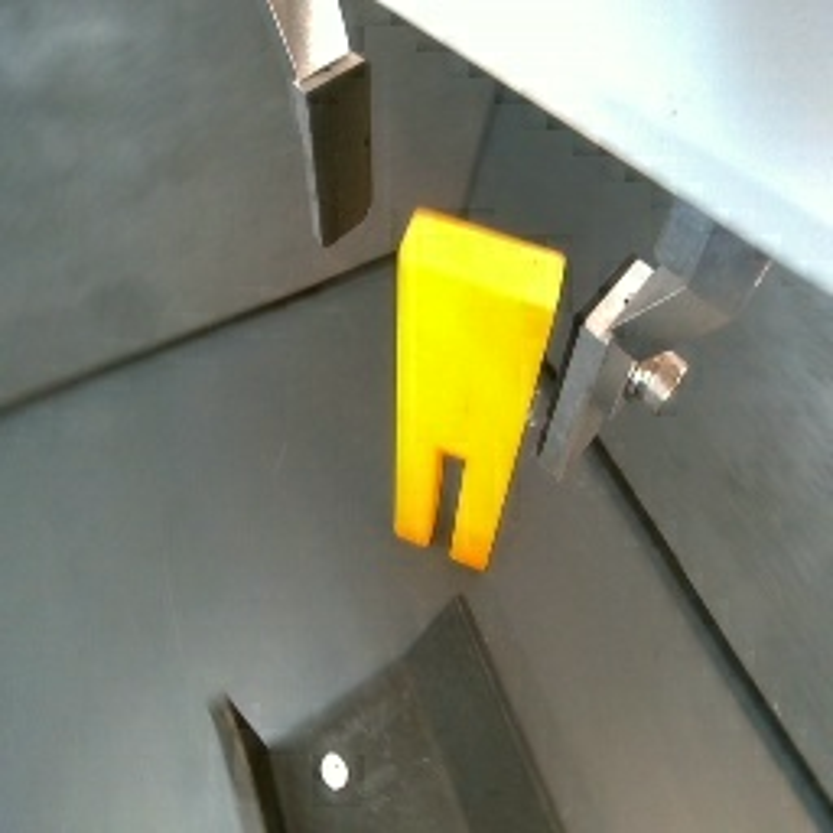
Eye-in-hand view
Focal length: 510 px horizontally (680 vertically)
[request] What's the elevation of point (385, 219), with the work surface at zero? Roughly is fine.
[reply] about 1 inch
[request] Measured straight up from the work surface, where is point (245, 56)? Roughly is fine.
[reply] about 4 inches
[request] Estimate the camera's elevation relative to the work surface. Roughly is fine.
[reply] about 10 inches
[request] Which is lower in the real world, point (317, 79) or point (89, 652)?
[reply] point (89, 652)
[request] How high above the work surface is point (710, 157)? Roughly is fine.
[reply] about 9 inches
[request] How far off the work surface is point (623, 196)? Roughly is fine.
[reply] about 3 inches
